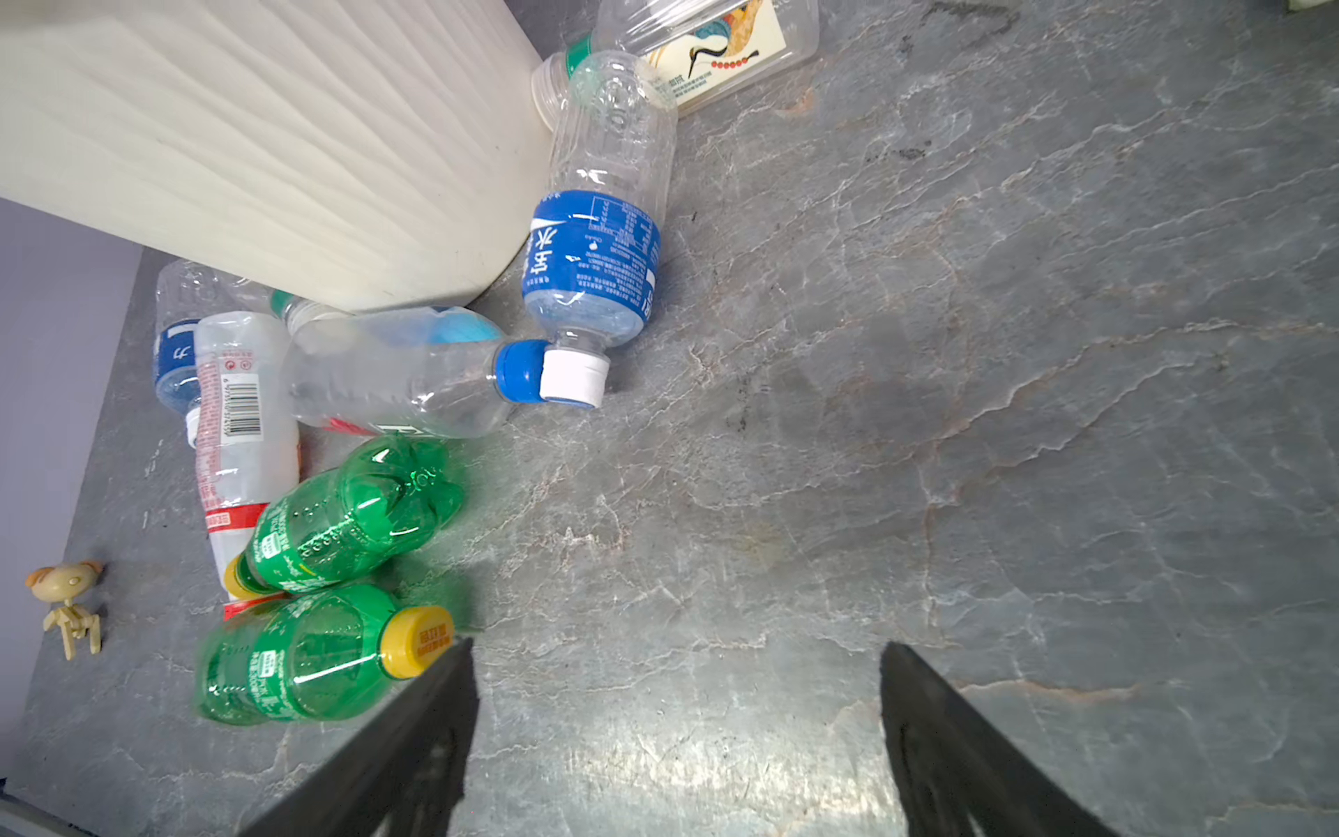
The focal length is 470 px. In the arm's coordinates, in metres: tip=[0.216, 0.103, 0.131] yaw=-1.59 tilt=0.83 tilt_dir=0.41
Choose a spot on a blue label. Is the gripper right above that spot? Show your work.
Blue label: at (590, 253)
Spot straight below the gripper: (788, 600)
Error right in the picture ≈ -0.066 m
Error up in the picture ≈ 0.140 m
Picture right, in the arm's axes = (cos(yaw), sin(yaw)) = (cos(-1.59), sin(-1.59)) = (-0.019, -1.000)
Picture up, in the arm's axes = (-sin(yaw), cos(yaw)) = (1.000, -0.019)
Move = error right * picture right + error up * picture up = -0.066 * (-0.019, -1.000) + 0.140 * (1.000, -0.019) = (0.141, 0.063) m
Goal = tip + move = (0.216, 0.103) + (0.141, 0.063) = (0.357, 0.166) m
Length of the move = sqrt(0.141^2 + 0.063^2) = 0.154 m
Lined up (within 0.02 m)? 0.154 >= 0.02, so no
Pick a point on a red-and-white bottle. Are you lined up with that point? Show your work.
Red-and-white bottle: at (243, 405)
Spot straight below the gripper: (788, 600)
Error right in the picture ≈ -0.356 m
Error up in the picture ≈ 0.109 m
Picture right, in the arm's axes = (cos(yaw), sin(yaw)) = (cos(-1.59), sin(-1.59)) = (-0.019, -1.000)
Picture up, in the arm's axes = (-sin(yaw), cos(yaw)) = (1.000, -0.019)
Move = error right * picture right + error up * picture up = -0.356 * (-0.019, -1.000) + 0.109 * (1.000, -0.019) = (0.116, 0.354) m
Goal = tip + move = (0.216, 0.103) + (0.116, 0.354) = (0.332, 0.457) m
Length of the move = sqrt(0.116^2 + 0.354^2) = 0.373 m
Lined up (within 0.02 m)? 0.373 >= 0.02, so no
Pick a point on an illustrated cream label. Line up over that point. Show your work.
Illustrated cream label: at (713, 35)
Spot straight below the gripper: (788, 600)
Error right in the picture ≈ -0.010 m
Error up in the picture ≈ 0.242 m
Picture right, in the arm's axes = (cos(yaw), sin(yaw)) = (cos(-1.59), sin(-1.59)) = (-0.019, -1.000)
Picture up, in the arm's axes = (-sin(yaw), cos(yaw)) = (1.000, -0.019)
Move = error right * picture right + error up * picture up = -0.010 * (-0.019, -1.000) + 0.242 * (1.000, -0.019) = (0.242, 0.005) m
Goal = tip + move = (0.216, 0.103) + (0.242, 0.005) = (0.458, 0.108) m
Length of the move = sqrt(0.242^2 + 0.005^2) = 0.242 m
Lined up before moving (within 0.02 m)? 0.242 >= 0.02, so no
